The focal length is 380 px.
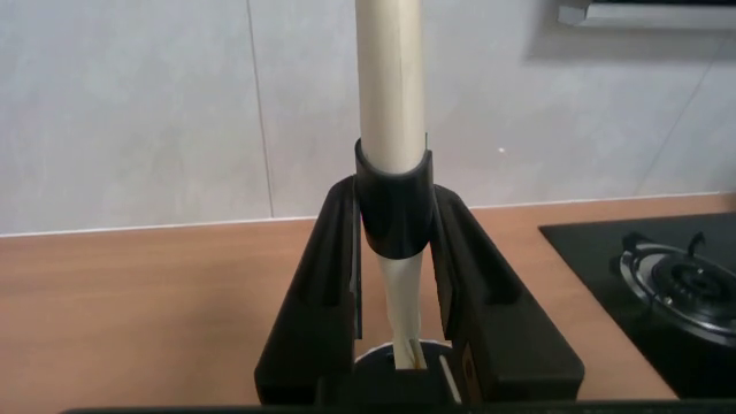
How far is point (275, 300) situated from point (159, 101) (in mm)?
345

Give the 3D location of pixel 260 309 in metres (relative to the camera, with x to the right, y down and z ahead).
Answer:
(-0.151, 0.141, 0.533)

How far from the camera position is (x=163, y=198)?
2.173ft

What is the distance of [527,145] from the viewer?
731 mm

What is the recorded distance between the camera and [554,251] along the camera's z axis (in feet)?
2.233

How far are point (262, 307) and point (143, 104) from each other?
1.157ft

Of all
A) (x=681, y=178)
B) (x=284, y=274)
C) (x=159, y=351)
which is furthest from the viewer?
(x=681, y=178)

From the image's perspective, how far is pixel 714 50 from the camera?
0.669 meters

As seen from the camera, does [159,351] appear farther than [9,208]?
No

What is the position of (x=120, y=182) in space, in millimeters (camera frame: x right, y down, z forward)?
(-418, -50, 628)

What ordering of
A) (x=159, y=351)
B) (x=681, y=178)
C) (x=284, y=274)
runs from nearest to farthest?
(x=159, y=351)
(x=284, y=274)
(x=681, y=178)

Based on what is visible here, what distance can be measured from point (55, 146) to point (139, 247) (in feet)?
0.651

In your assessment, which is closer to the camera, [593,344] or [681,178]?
[593,344]

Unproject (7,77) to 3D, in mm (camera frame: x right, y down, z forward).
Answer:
(-489, -183, 502)

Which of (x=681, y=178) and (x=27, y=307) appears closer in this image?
(x=27, y=307)

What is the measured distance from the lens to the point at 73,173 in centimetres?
60.3

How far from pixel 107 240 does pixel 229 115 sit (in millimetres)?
293

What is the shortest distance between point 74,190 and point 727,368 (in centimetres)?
95.7

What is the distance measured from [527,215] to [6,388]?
2.760 ft

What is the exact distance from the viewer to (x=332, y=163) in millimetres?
674

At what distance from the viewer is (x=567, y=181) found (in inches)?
32.00

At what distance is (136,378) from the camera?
437mm

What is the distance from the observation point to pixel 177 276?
566 millimetres
